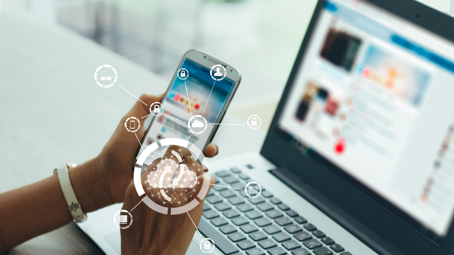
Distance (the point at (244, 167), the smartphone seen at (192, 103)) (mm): 139
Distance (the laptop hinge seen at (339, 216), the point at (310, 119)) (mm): 122
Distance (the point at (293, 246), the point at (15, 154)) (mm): 395
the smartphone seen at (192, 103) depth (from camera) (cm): 82.9
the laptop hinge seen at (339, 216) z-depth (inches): 33.4
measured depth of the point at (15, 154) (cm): 96.0
